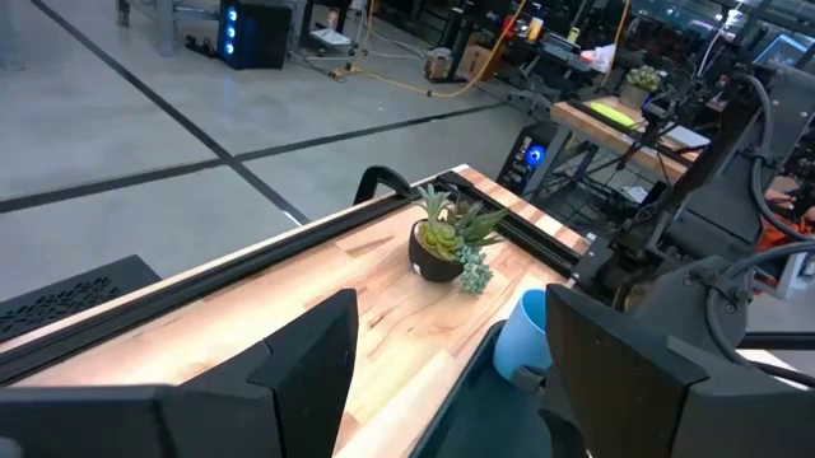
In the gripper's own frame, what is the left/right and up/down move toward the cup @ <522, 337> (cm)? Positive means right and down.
[+11.5, +21.6]
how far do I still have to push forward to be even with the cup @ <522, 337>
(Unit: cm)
30.3
